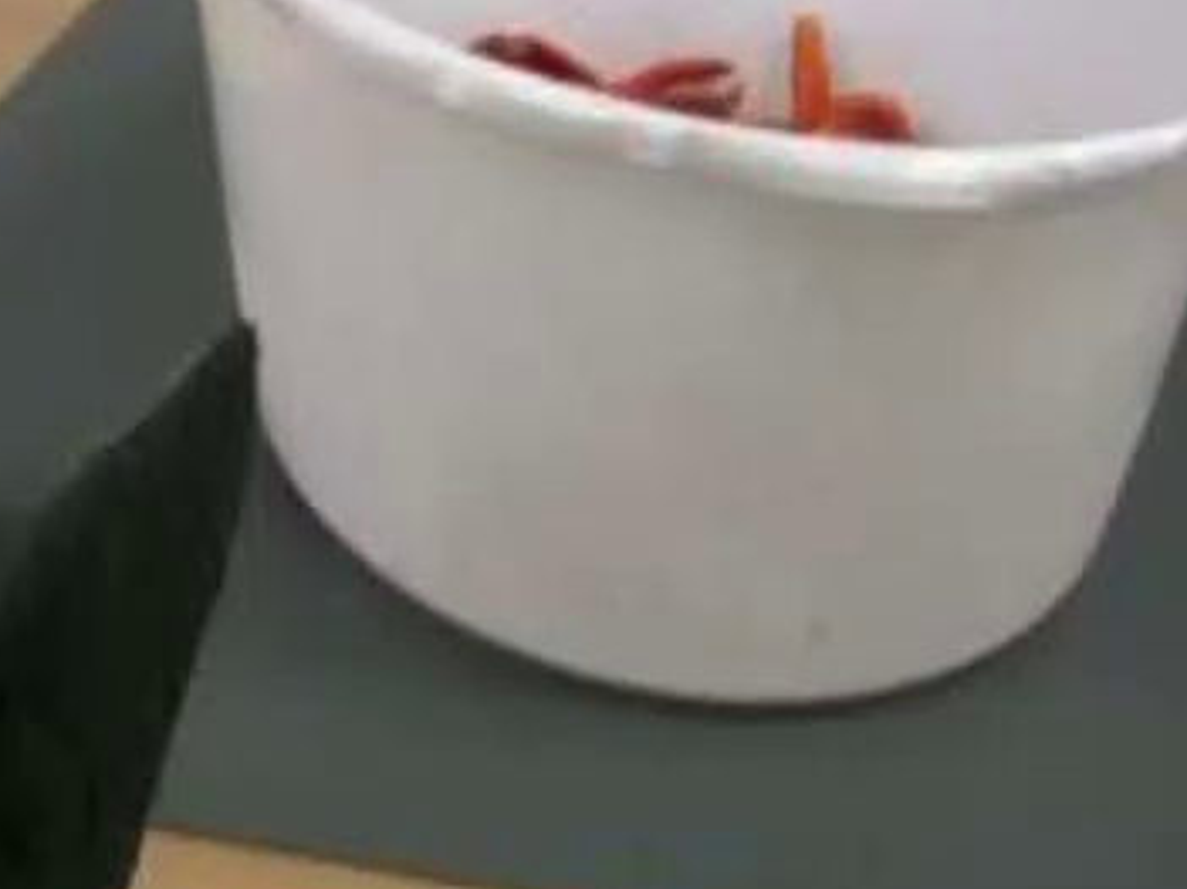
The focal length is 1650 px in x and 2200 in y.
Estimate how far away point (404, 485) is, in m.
0.280
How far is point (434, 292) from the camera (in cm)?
25.5
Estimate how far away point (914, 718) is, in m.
0.297
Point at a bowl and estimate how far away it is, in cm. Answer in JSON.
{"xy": [725, 157], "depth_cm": 22.5}
